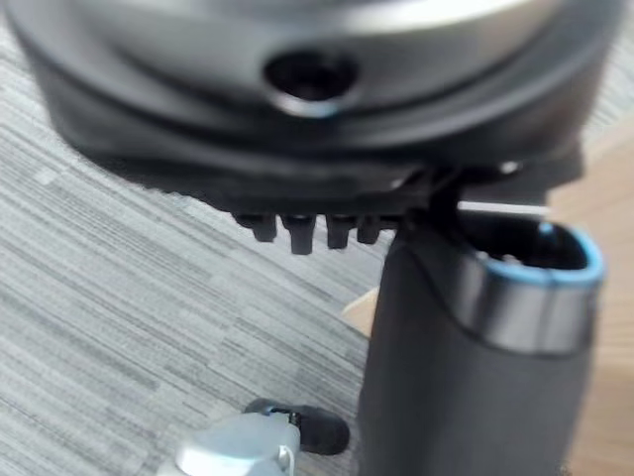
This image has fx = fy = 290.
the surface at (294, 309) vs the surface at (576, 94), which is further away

The surface at (294, 309).

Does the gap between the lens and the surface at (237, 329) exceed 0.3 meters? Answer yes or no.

Yes.

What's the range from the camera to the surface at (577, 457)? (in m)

0.370 meters.

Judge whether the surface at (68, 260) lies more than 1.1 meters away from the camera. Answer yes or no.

No.

